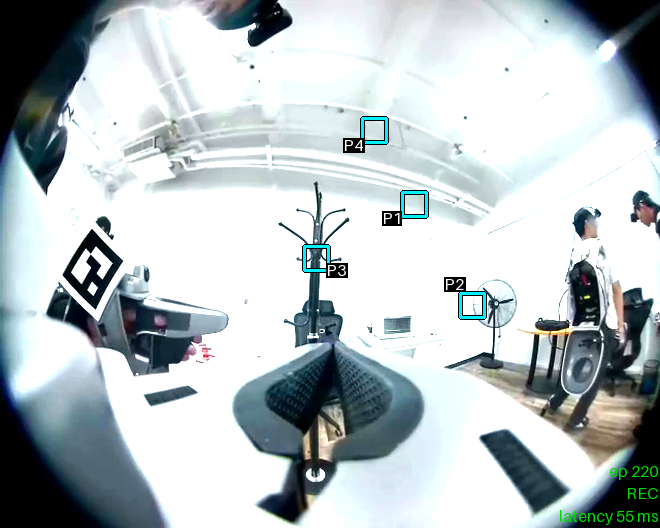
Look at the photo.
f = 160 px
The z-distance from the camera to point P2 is 7 feet.
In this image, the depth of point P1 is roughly 8 feet.
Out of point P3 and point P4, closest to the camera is point P3.
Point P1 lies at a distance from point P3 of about 8 feet.
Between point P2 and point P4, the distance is 11 feet.
